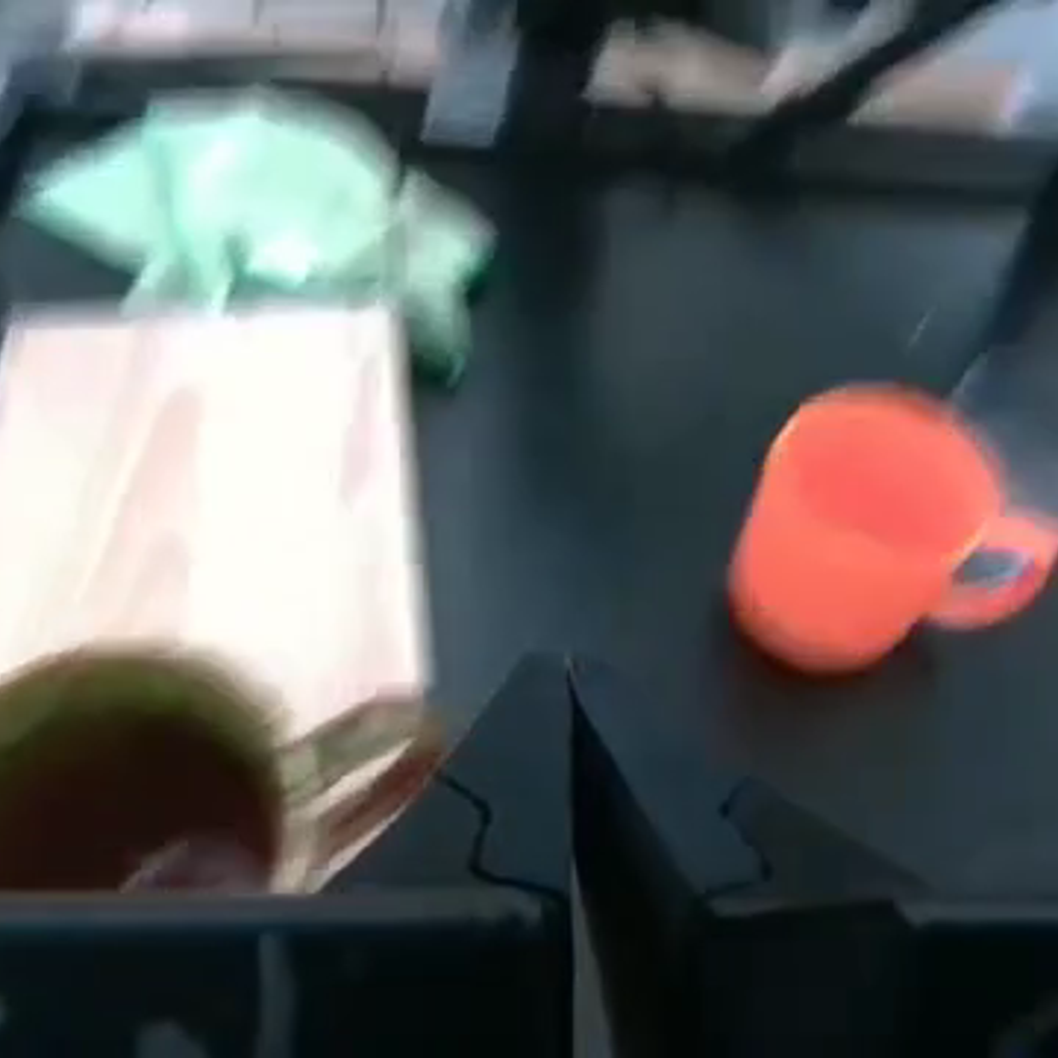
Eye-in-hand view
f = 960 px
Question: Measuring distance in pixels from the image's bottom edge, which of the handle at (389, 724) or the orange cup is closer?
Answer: the handle

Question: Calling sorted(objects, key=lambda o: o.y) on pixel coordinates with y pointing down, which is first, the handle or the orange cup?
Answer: the orange cup

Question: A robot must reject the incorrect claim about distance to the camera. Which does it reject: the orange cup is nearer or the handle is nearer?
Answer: the orange cup is nearer

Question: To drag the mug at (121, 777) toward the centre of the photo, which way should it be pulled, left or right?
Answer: right

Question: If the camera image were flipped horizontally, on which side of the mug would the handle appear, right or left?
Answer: left

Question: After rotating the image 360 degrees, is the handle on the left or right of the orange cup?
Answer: left

